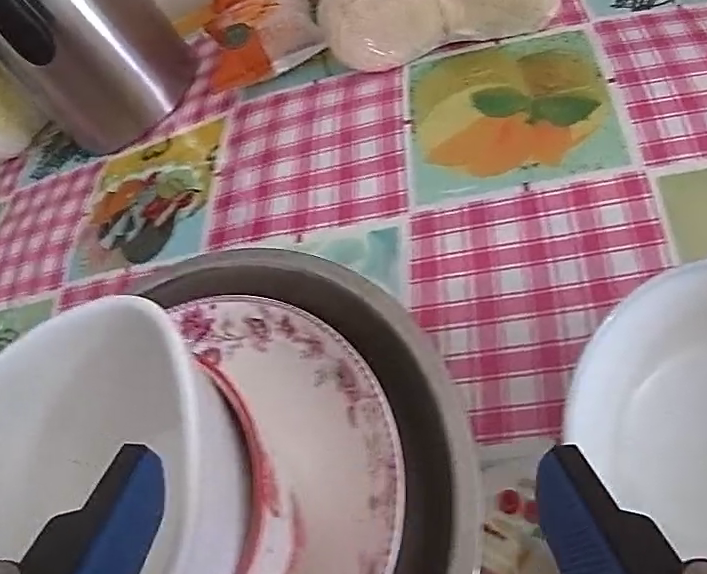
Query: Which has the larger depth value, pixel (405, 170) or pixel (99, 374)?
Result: pixel (405, 170)
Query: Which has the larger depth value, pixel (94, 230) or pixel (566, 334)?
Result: pixel (94, 230)
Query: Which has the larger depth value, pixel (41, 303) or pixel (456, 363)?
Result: pixel (41, 303)
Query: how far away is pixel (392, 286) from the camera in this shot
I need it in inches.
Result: 11.7
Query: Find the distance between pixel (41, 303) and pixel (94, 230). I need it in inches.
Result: 2.6
